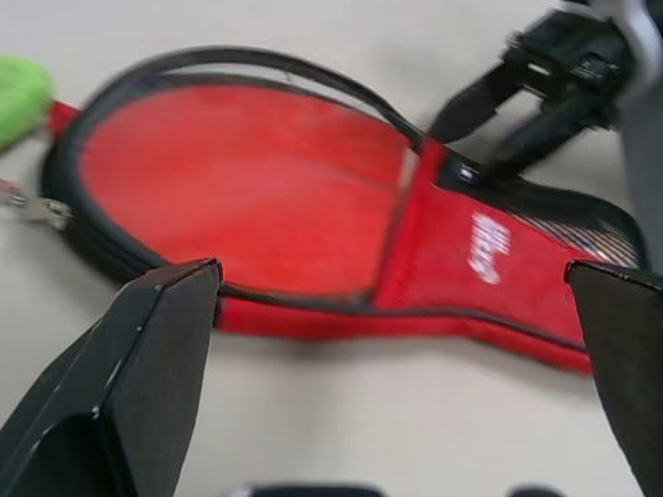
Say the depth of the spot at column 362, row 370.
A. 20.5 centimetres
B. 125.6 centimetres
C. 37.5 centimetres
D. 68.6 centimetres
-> A.
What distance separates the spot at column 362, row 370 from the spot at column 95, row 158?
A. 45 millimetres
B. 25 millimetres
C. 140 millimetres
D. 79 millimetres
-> C.
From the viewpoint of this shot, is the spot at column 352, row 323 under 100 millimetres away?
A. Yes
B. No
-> B.
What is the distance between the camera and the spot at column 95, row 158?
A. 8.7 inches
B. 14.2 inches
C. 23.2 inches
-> A.
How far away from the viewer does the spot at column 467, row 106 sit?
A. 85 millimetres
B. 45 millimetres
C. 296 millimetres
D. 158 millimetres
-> C.
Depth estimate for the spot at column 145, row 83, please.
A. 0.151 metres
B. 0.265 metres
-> B.
